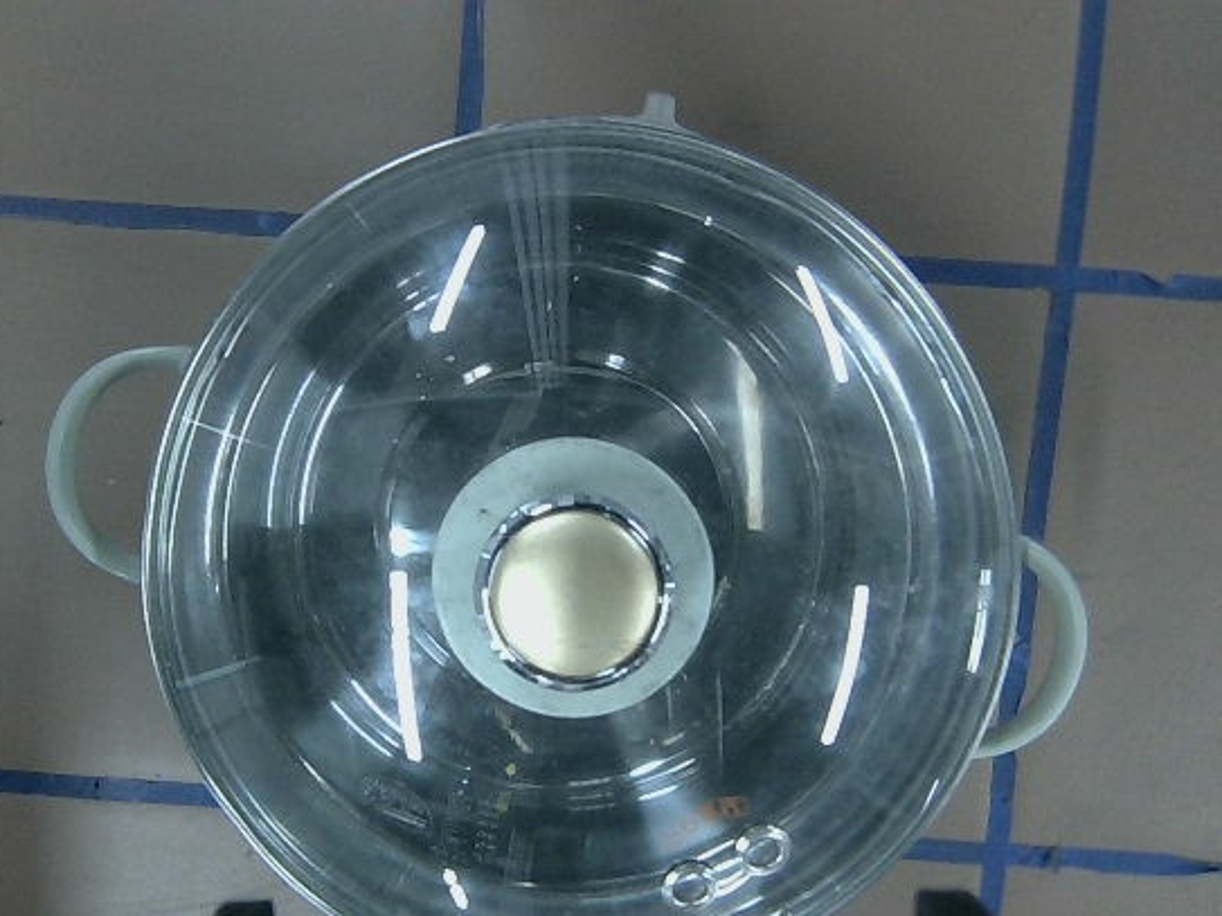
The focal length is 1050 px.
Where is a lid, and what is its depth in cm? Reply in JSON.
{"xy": [583, 557], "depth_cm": 23.2}
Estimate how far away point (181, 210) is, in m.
0.422
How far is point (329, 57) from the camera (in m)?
0.414
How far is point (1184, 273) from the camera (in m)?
0.415
